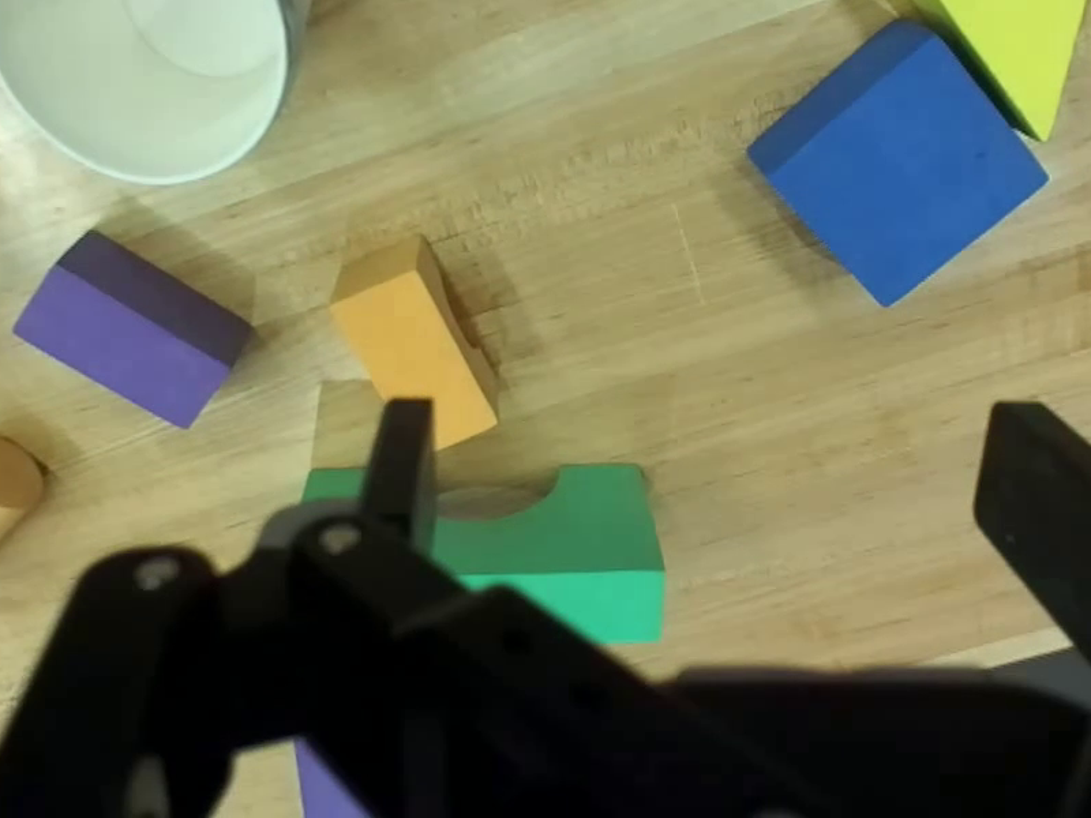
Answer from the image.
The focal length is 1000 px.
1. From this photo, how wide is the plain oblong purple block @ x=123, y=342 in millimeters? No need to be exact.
50
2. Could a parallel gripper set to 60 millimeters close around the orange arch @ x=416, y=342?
yes
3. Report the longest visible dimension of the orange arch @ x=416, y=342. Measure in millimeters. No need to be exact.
83
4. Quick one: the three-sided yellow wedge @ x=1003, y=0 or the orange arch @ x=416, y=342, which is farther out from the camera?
orange arch
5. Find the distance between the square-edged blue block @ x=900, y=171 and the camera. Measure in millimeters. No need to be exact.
360
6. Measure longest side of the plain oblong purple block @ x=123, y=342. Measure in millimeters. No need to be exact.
74
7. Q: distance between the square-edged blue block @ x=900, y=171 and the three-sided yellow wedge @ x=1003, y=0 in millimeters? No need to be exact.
64
